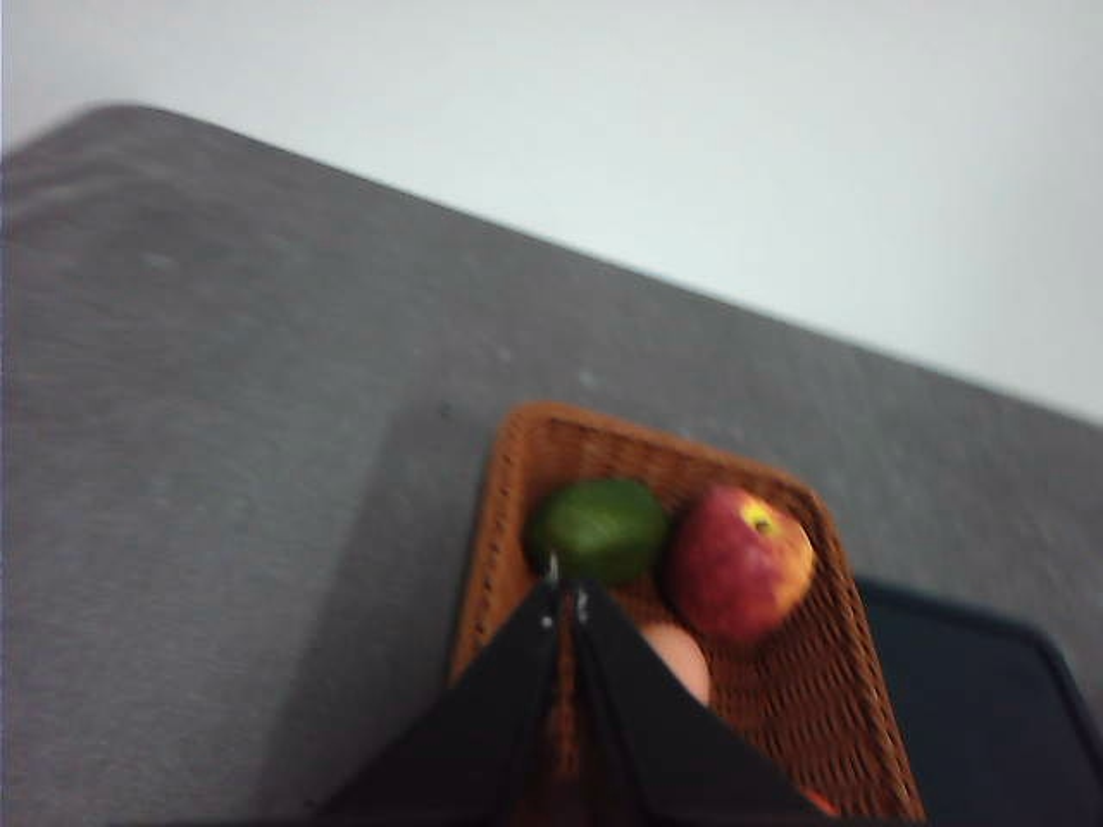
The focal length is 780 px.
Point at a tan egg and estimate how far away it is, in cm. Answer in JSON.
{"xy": [683, 646], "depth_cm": 35.9}
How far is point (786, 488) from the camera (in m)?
0.451
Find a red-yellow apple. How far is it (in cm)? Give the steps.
Pixel: (741, 559)
Opposite edges: (701, 631), (773, 509)
Apparent size = √((773 − 701)² + (631 − 509)²) = 142 px
Physical size ≈ 7.2 cm
Depth = focal length × physical size ÷ apparent size = 780 × 7.2 ÷ 142 = 39.5 cm
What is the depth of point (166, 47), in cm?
64.8
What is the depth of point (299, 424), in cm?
45.2
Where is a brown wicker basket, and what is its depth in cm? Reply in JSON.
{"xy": [805, 696], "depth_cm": 38.1}
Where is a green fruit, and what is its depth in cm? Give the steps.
Pixel: (604, 526)
Opposite edges: (526, 531), (666, 531)
Apparent size = 666 − 526 = 140 px
Physical size ≈ 7.2 cm
Depth = focal length × physical size ÷ apparent size = 780 × 7.2 ÷ 140 = 40.1 cm
